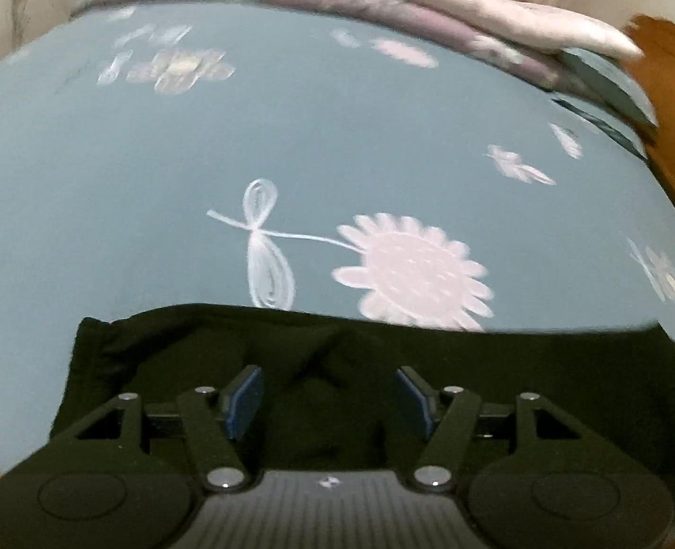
Prompt: Tell me the distance from the camera to the blue flowered bed sheet at column 286, row 137.
Response: about 367mm

Prompt: What's the distance to point column 607, row 130 from the camera position?
Response: about 767mm

Prompt: Checking: how far is the black garment at column 333, row 350 from my camera right now?
Response: about 216mm

Prompt: which is nearer, point column 352, row 48 or point column 505, row 485
Response: point column 505, row 485

Prompt: Please report the distance between the lens and point column 563, row 210.
Response: about 422mm

Prompt: i need the depth for point column 211, row 345
Response: about 209mm

Prompt: does point column 146, row 81 sit further than 910mm away from the lens
Response: no

